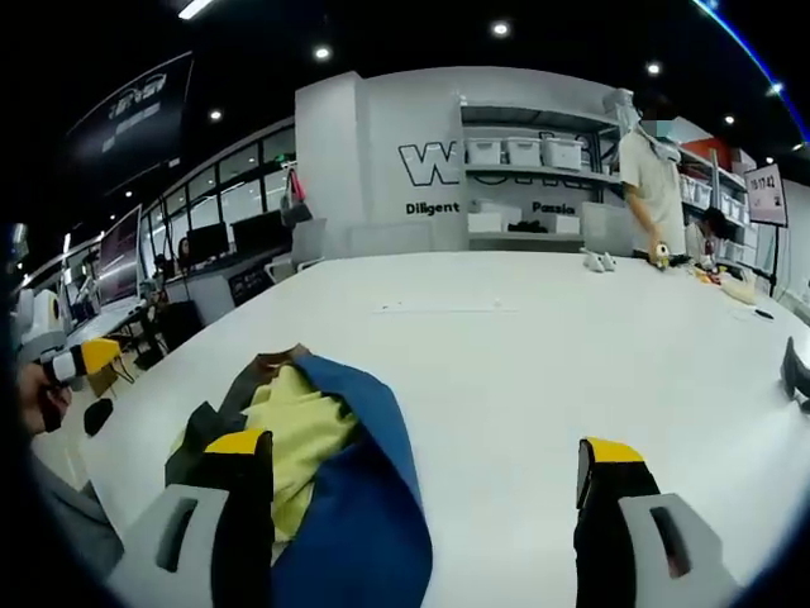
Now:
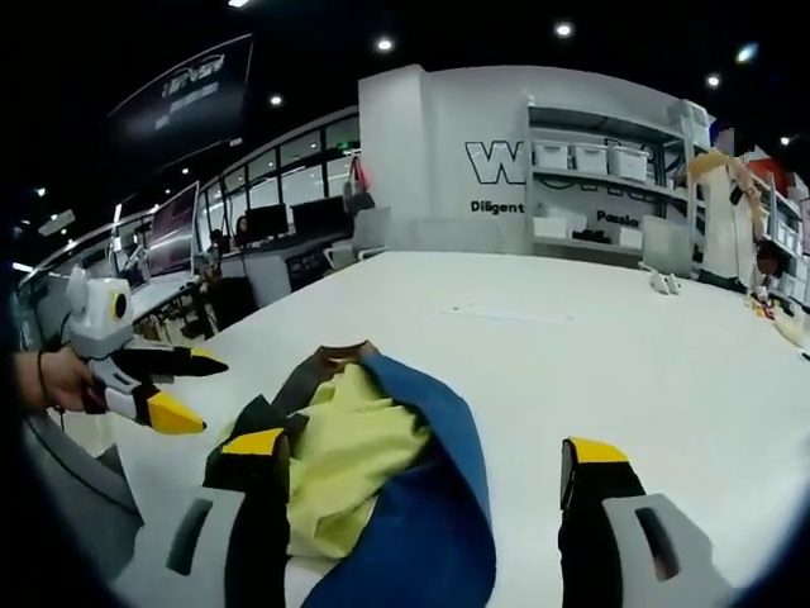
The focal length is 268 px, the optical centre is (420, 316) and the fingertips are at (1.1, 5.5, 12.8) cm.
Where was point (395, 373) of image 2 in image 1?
[323, 369]
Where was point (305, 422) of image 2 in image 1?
[244, 421]
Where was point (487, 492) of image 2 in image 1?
[417, 471]
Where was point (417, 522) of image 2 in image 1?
[351, 504]
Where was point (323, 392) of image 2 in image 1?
[261, 393]
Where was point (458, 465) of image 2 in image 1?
[381, 445]
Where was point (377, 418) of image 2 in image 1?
[307, 409]
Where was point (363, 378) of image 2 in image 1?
[296, 377]
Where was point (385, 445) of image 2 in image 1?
[314, 432]
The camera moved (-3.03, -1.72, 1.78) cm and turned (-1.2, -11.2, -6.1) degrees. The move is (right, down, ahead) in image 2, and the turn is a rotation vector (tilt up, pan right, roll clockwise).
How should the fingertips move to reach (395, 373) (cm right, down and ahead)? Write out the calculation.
In image 1: (323, 369)
Lens distortion: too large to triangulate
Depth ≈ 29.0 cm
Right of the camera = (x - centre x) * depth / focal length = (395 - 420) * 29.0 / 268 = -2.7 cm
Down from the camera = (y - centre y) * depth / focal length = (373 - 316) * 29.0 / 268 = 6.2 cm
From the fingertips = (right, down, depth) - fingertips = (-2.7, 6.2, 29.0) - (1.1, 5.5, 12.8) = (-3.8, 0.7, 16.2) cm
Would the fingertips close on that exact spot? no
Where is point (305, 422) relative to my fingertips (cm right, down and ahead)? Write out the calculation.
In image 1: (244, 421)
Lens distortion: too large to triangulate
Depth ≈ 21.3 cm
Right of the camera ≈ -10.4 cm
Down from the camera ≈ 9.6 cm
From the fingertips = (right, down, depth) - fingertips = (-10.4, 9.6, 21.3) - (1.1, 5.5, 12.8) = (-11.5, 4.1, 8.5) cm
Would the fingertips close on that exact spot? no
